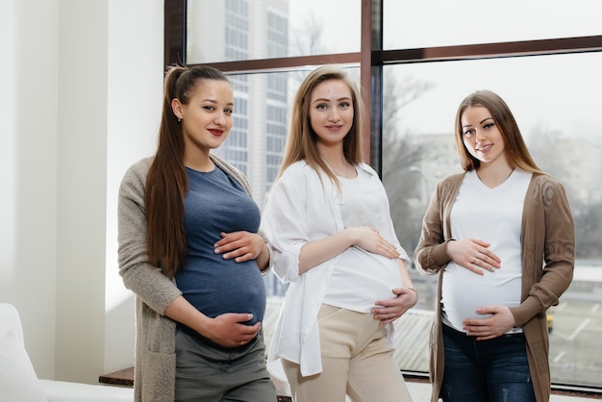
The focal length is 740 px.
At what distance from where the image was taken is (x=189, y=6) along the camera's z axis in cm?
363

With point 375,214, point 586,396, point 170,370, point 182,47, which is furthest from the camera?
point 182,47

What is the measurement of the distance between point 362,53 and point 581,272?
1272 millimetres

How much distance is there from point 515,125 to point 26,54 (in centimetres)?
204

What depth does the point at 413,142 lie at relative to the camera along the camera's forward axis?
320cm

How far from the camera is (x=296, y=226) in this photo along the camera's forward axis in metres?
2.09

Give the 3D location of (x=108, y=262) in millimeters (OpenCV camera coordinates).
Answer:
(-837, 265, 3205)

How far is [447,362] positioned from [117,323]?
1675 millimetres

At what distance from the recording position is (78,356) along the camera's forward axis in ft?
10.7

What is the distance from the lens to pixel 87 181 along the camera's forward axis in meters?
3.22

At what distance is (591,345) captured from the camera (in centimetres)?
291

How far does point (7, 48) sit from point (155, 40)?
2.45ft

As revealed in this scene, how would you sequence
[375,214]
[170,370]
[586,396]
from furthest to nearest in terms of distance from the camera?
[586,396] > [375,214] > [170,370]

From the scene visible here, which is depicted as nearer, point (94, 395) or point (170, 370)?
point (170, 370)

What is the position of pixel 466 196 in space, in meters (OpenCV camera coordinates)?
(0.50, -0.01, 2.22)

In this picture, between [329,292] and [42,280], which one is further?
[42,280]

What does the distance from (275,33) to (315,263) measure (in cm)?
173

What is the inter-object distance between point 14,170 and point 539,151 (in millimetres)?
2140

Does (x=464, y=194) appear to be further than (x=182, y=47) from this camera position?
No

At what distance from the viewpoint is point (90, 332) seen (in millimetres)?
3244

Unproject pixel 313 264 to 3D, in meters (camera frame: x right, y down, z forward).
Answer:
(0.03, 0.18, 2.06)

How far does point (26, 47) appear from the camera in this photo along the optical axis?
10.1ft

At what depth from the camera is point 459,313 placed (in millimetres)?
2150
